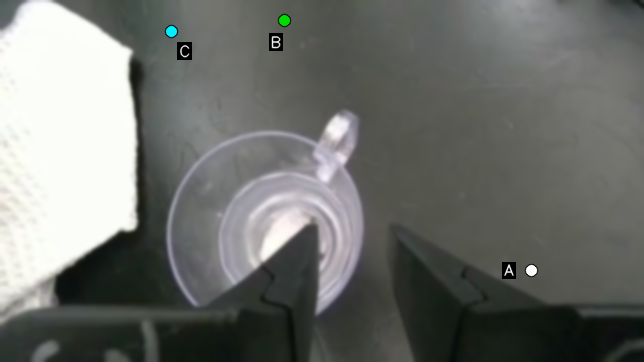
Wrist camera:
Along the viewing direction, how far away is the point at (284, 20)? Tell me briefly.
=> Looks like 0.238 m.
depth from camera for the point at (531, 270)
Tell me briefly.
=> Roughly 0.175 m from the viewpoint.
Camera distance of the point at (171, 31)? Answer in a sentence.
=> It's roughly 0.241 m from the lens.
